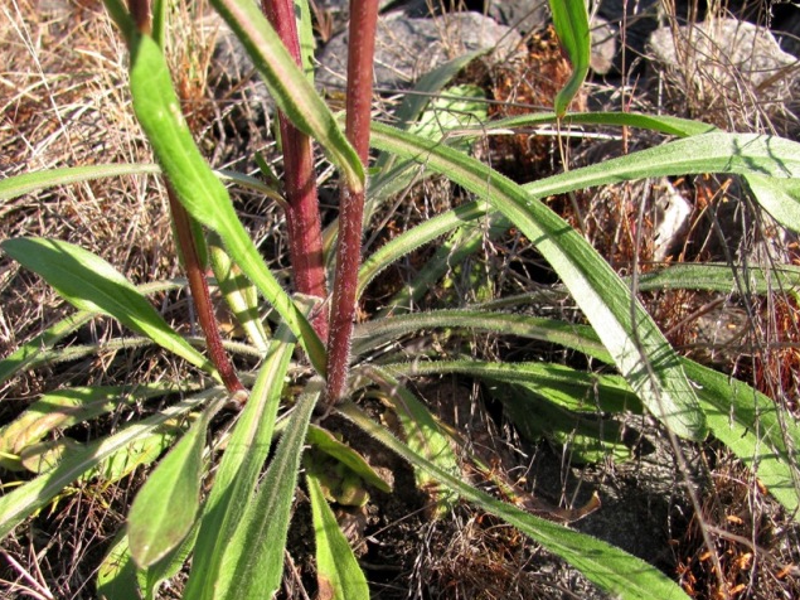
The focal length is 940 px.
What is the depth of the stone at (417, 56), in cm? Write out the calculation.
Opposite edges: (315, 82), (497, 22)
Actual size ≈ 7.0 cm
Size in the image = √((497 - 315)² + (82 - 22)²) = 192 px
Depth = focal length · actual size / size in the image = 940 · 7.0 / 192 = 34.3 cm
